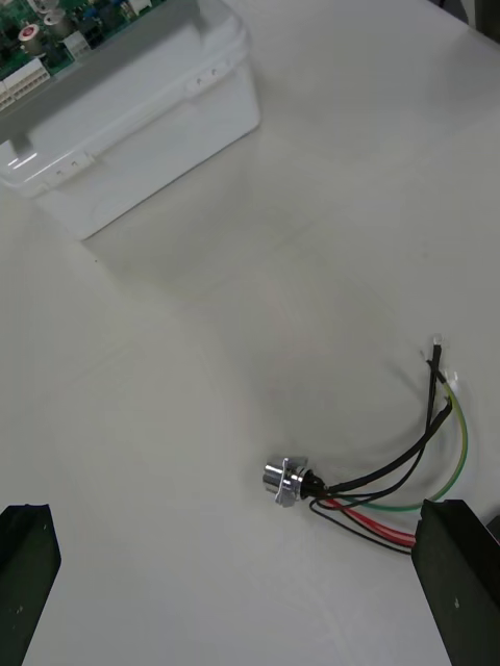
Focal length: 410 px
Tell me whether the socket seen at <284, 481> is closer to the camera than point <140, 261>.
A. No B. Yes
B

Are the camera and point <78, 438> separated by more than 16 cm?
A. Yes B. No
A

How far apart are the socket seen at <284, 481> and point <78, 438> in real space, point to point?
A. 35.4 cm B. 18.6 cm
B

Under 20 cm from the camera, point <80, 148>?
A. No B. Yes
A

